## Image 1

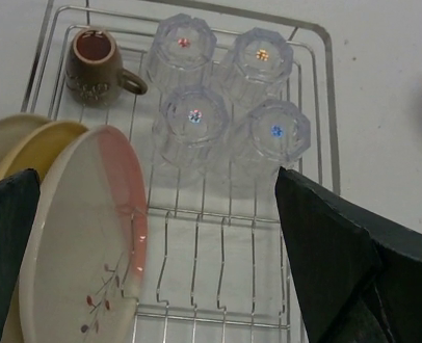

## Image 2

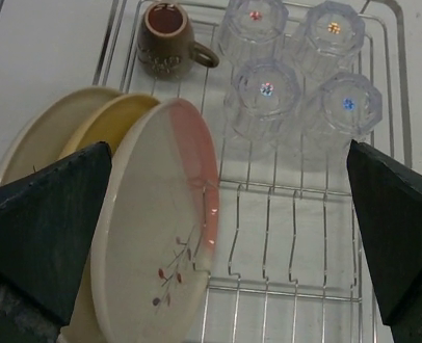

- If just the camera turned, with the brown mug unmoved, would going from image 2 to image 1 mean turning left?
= no
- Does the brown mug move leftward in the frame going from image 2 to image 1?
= yes
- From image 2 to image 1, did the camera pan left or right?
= right
